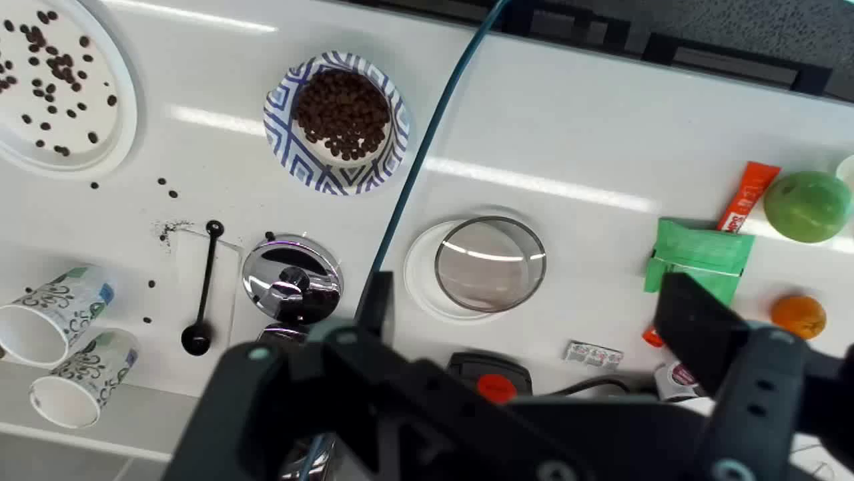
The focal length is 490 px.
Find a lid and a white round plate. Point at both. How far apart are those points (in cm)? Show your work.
Lid: at (490, 256), depth ≈ 59.4 cm
White round plate: at (90, 127), depth ≈ 56.2 cm
Gap across the image ≈ 48.6 cm
Depth gap = 59.4 - 56.2 = 3.2 cm
Total distance = √(gap across the image² + depth gap²) = √(48.6² + 3.2²) = 48.7 cm
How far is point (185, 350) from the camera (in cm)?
71.4
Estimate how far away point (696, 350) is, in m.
0.136
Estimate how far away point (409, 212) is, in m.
0.582
